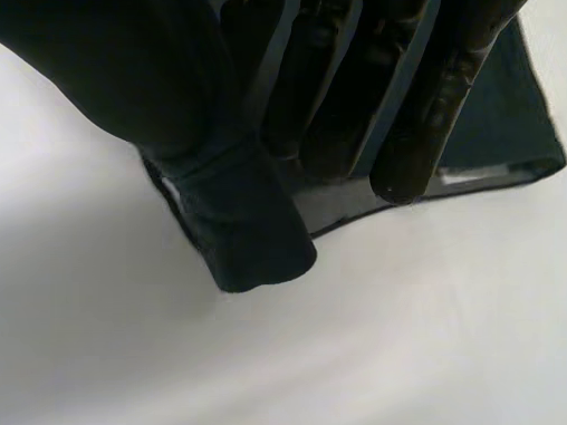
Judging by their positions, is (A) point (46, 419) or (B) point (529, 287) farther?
(B) point (529, 287)

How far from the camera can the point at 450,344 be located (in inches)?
17.13

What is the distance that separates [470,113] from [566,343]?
0.261m

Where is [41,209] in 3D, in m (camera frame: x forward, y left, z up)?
(0.332, 0.187, 0.003)

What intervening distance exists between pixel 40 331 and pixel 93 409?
0.236ft

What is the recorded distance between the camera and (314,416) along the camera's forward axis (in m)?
0.390

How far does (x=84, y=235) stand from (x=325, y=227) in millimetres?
203

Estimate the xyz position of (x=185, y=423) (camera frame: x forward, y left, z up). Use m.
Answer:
(0.355, 0.078, -0.169)

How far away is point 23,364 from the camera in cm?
32.3

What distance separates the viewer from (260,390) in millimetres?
377

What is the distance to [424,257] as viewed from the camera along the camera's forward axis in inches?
17.07

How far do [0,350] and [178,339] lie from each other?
0.425ft

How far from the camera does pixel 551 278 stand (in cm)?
47.4

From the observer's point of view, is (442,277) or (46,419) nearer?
(46,419)

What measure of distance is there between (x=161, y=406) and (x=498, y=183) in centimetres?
38.5

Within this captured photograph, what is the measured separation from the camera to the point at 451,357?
434mm

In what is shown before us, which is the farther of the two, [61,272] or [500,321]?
[500,321]

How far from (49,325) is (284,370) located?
0.193 m

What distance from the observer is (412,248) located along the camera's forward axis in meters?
0.431

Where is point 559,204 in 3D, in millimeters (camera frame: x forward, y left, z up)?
(482, -297, 9)

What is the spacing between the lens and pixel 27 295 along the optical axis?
326 mm
